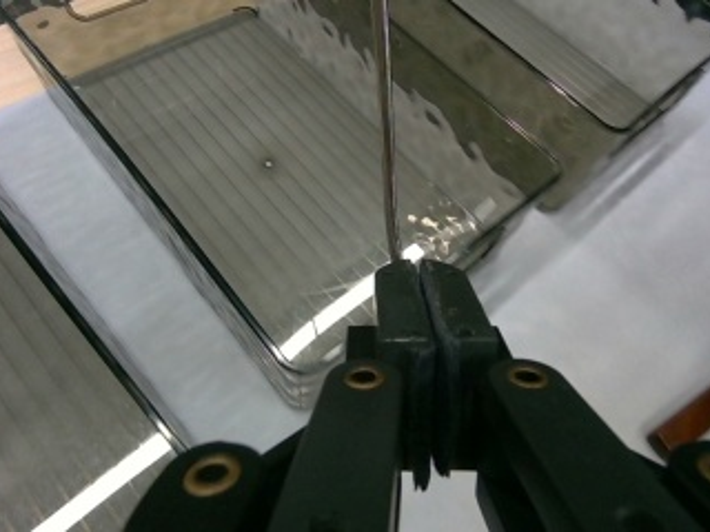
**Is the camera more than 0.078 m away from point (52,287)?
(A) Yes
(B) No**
(A)

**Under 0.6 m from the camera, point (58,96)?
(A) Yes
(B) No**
(A)

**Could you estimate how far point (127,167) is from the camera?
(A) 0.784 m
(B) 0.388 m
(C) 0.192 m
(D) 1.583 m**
(C)

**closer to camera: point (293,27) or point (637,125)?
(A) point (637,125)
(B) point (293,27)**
(A)

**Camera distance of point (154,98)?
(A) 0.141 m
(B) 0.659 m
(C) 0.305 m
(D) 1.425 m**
(C)

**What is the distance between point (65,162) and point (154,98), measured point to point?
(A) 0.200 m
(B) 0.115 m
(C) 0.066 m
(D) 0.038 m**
(C)

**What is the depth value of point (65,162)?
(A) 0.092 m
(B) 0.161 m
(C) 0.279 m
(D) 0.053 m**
(C)

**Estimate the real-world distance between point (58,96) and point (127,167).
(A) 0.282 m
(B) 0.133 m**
(B)

